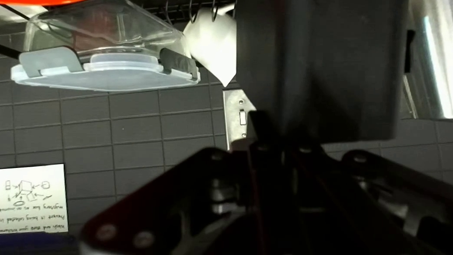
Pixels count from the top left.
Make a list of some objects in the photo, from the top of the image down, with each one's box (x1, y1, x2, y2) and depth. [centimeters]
white plastic object: [183, 4, 236, 87], 43.8 cm
white plastic object: [11, 53, 200, 91], 28.5 cm

